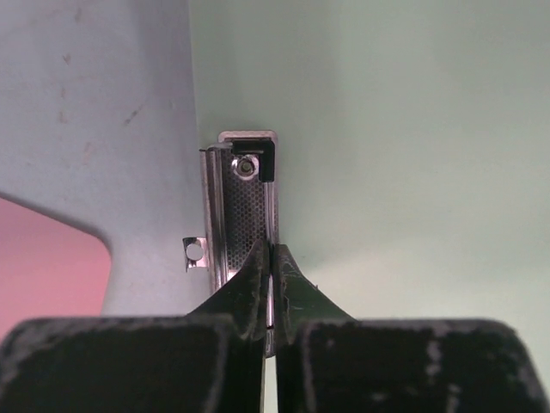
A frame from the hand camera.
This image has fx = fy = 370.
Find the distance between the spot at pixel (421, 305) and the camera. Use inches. 6.9 inches
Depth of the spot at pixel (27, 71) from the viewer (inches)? 6.7 inches
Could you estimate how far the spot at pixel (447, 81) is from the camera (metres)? 0.148 metres
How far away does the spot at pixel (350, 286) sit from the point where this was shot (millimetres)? 175 millimetres
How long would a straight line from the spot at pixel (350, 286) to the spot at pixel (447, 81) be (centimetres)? 9.9 centimetres
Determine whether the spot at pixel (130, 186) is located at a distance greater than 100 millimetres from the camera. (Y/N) Y
